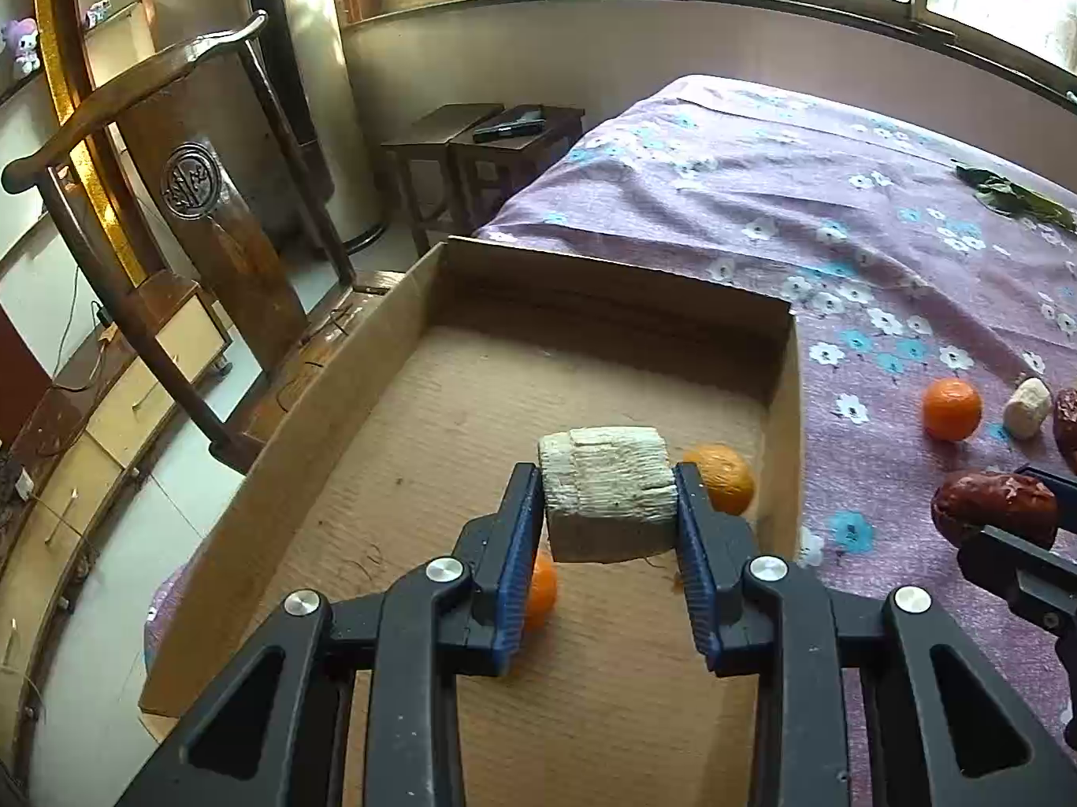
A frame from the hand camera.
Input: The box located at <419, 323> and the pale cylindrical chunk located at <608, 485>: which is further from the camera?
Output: The box lies farther out.
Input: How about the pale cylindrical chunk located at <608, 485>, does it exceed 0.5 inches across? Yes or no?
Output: yes
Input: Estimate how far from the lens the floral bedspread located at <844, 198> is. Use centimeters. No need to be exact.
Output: 40 centimeters.
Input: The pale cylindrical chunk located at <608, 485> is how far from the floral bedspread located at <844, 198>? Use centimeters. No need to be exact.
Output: Roughly 41 centimeters.
